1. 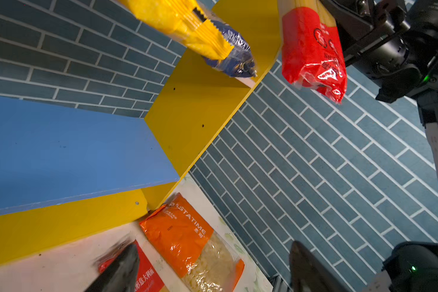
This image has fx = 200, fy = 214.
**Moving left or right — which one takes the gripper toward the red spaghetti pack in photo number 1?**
right

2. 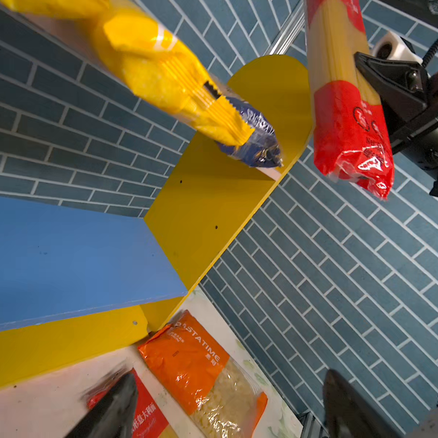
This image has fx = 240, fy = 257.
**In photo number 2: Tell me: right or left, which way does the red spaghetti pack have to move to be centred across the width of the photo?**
left

